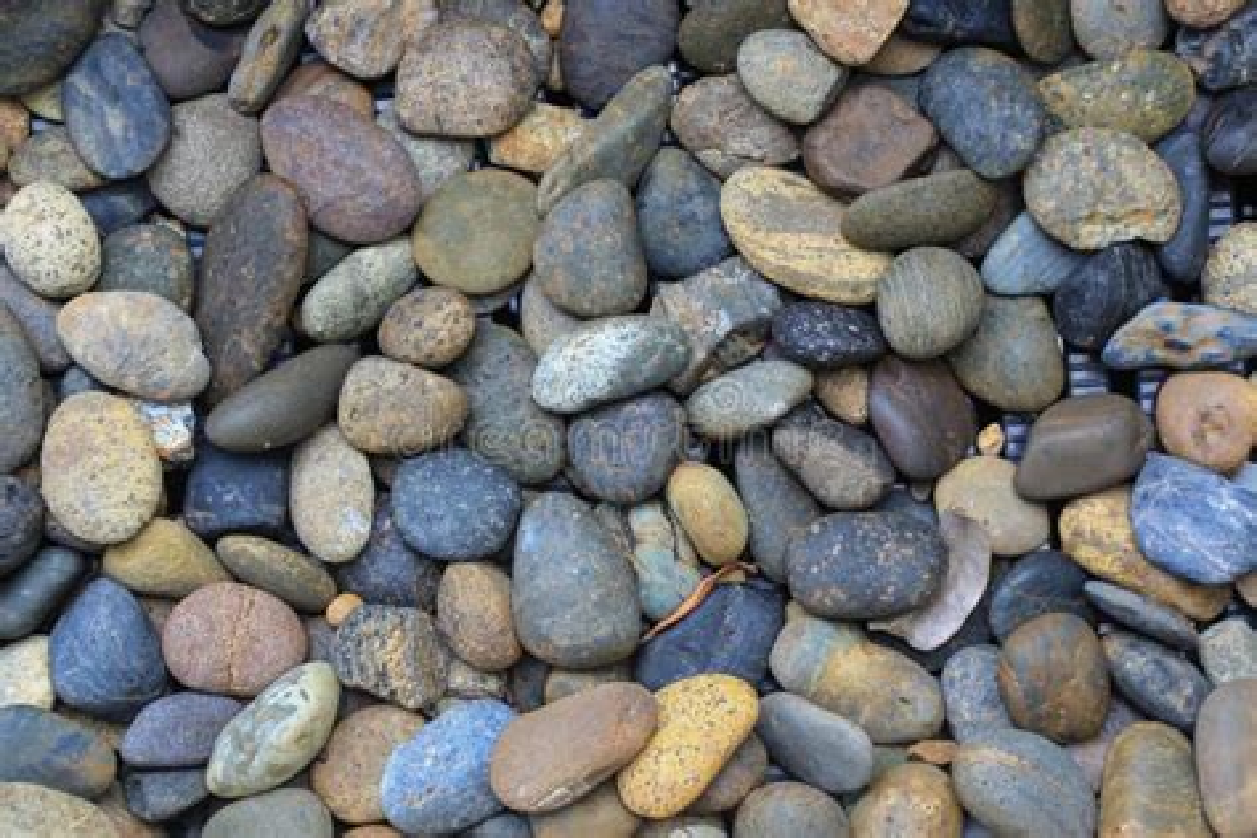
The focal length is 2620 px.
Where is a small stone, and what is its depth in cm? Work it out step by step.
Position in the image: (1109, 192)
Edge pixels: (1027, 173), (1181, 208)
Apparent size = sqrt((1181 - 1027)^2 + (208 - 173)^2) = 158 px
Actual size: about 4.2 cm
Distance from the camera = focal length * actual size / apparent size = 2620 * 4.2 / 158 = 69.6 cm
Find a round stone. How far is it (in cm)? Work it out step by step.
Position in the image: (478, 232)
Edge pixels: (430, 277), (529, 181)
Apparent size = sqrt((529 - 430)^2 + (277 - 181)^2) = 138 px
Actual size: about 3.7 cm
Distance from the camera = focal length * actual size / apparent size = 2620 * 3.7 / 138 = 70.2 cm
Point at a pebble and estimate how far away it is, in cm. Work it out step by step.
Position in the image: (250, 282)
Edge pixels: (216, 404), (274, 176)
Apparent size = sqrt((274 - 216)^2 + (404 - 176)^2) = 235 px
Actual size: about 6.3 cm
Distance from the camera = focal length * actual size / apparent size = 2620 * 6.3 / 235 = 70.2 cm
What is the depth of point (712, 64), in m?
0.717
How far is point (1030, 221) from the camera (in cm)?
69.9
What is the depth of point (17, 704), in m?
0.684
